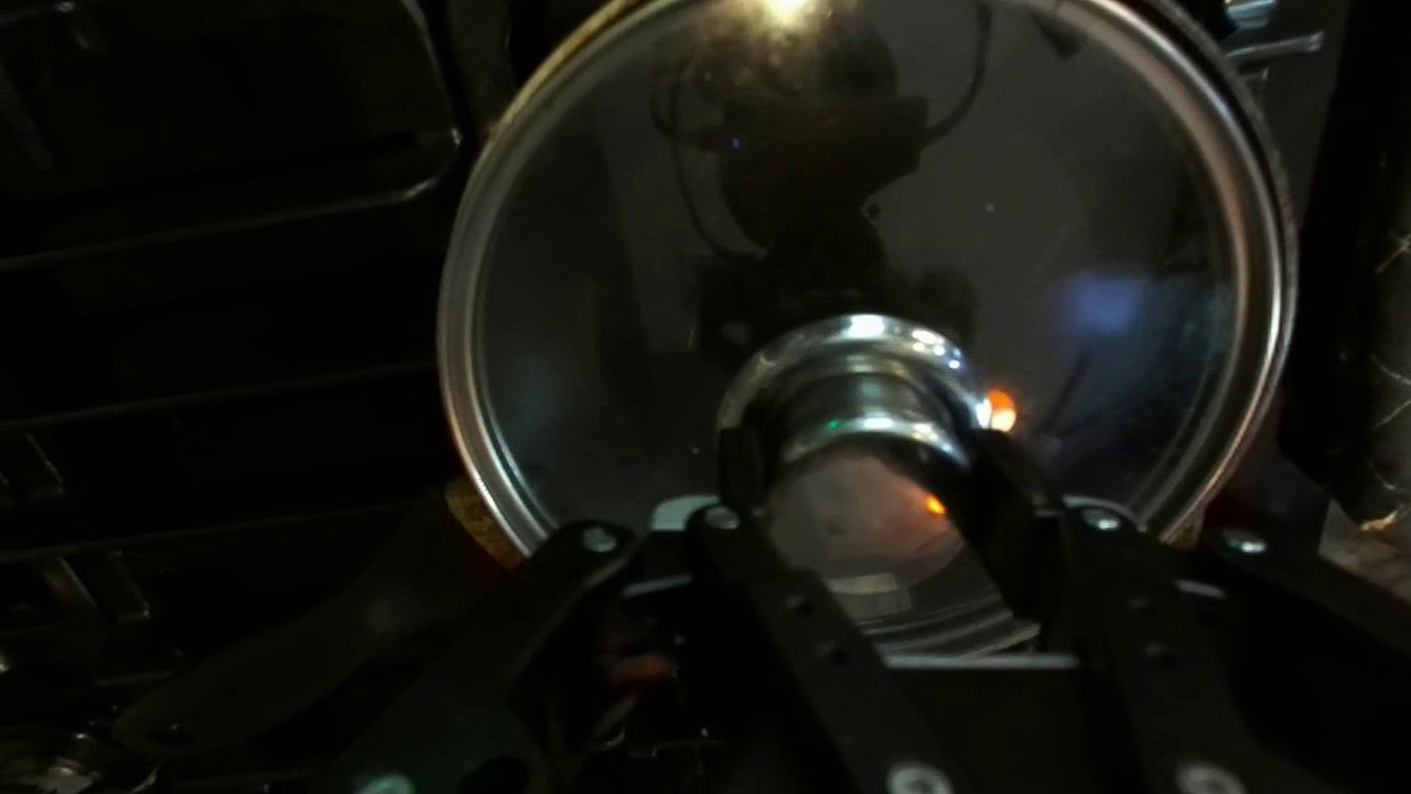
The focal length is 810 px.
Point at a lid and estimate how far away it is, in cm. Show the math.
Position in the image: (977, 169)
Edges: (445, 278), (1290, 253)
Size in the image = sqrt((1290 - 445)**2 + (278 - 253)**2) = 845 px
True size ~ 17.9 cm
Distance = focal length * true size / size in the image = 810 * 17.9 / 845 = 17.2 cm
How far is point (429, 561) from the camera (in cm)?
22.9
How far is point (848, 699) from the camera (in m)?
0.08
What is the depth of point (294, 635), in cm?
22.9
